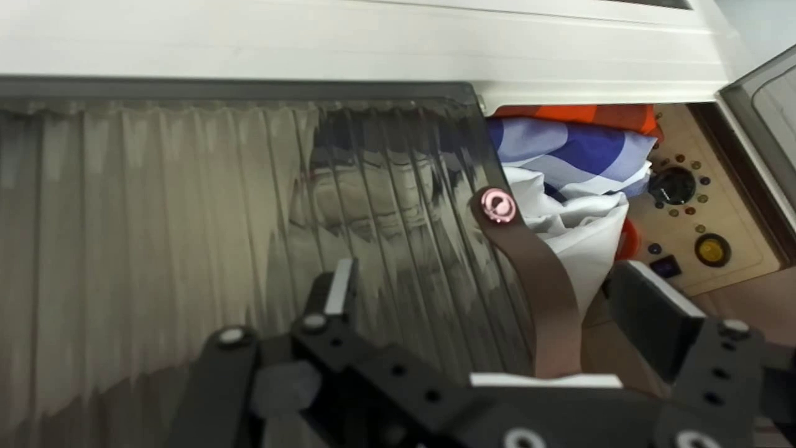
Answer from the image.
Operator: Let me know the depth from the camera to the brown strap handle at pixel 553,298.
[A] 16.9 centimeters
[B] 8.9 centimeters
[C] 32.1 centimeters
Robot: A
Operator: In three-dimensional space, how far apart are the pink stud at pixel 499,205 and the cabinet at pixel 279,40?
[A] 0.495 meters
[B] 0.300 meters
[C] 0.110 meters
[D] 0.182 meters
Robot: C
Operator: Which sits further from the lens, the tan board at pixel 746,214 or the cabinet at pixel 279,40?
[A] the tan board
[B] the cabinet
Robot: A
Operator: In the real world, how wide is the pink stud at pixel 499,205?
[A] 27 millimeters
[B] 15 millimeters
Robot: B
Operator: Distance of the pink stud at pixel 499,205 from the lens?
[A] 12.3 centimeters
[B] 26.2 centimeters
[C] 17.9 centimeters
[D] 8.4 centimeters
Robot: C
